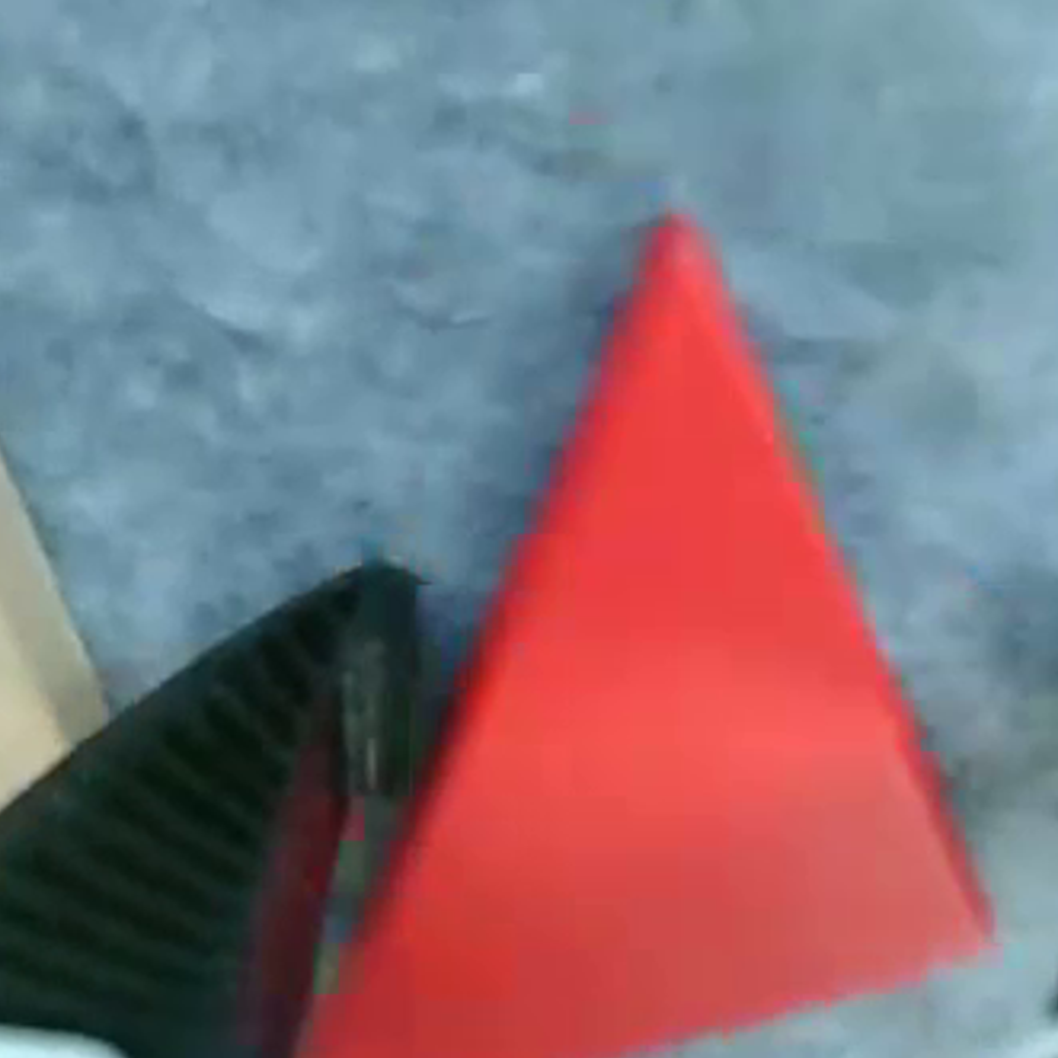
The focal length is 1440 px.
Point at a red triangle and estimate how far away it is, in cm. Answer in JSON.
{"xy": [682, 832], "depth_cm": 10.7}
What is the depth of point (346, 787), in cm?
10.9
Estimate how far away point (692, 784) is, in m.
0.106
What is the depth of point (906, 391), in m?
0.104
